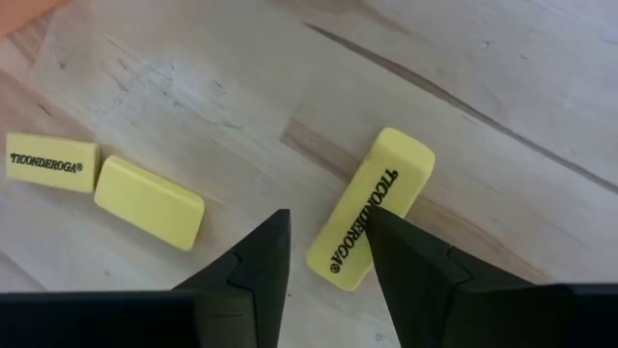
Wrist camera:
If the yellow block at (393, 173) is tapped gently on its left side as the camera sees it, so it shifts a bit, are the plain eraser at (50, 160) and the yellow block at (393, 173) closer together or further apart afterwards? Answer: further apart
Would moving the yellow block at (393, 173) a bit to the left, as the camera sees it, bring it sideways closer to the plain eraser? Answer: yes
